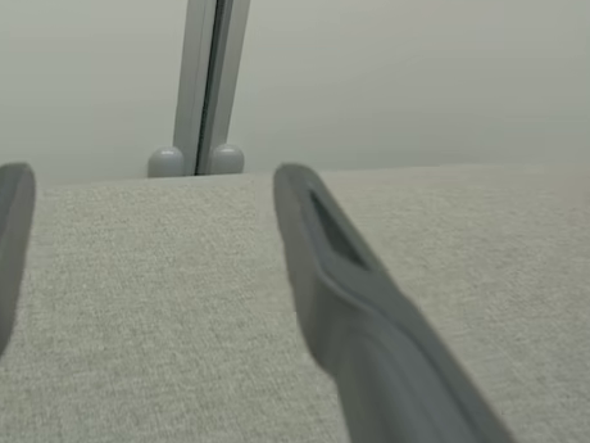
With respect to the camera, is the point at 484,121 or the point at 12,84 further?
the point at 484,121

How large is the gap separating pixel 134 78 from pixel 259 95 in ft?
0.47

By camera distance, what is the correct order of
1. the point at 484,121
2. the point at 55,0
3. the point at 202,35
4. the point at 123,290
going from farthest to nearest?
the point at 484,121
the point at 202,35
the point at 55,0
the point at 123,290

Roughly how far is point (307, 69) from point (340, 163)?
136mm

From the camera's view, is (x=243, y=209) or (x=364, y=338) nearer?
(x=364, y=338)

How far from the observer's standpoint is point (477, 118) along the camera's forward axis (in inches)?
32.20

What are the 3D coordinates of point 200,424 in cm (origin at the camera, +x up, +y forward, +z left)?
(-6.9, 22.3, 3.3)

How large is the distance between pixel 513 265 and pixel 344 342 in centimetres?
28.9

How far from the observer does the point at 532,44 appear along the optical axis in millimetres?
783

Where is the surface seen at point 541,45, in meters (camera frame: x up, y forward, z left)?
(0.210, 0.789, -0.288)

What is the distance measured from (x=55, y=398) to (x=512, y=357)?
0.18 metres

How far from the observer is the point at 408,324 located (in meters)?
0.08

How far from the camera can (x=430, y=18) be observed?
2.331ft

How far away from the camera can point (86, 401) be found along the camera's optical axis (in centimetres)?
22.0

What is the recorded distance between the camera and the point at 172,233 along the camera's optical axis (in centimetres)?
32.9

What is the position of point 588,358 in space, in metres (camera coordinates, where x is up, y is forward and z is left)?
(-0.055, 0.295, -0.118)

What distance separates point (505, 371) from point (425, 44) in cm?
52.3

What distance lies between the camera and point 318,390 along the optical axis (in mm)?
248

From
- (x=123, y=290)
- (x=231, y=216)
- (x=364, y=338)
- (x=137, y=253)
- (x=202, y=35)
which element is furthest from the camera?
(x=202, y=35)

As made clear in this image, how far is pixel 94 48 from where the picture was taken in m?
0.58

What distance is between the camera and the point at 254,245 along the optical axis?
327 mm

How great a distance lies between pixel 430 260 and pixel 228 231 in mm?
102

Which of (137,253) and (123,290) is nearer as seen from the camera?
(123,290)
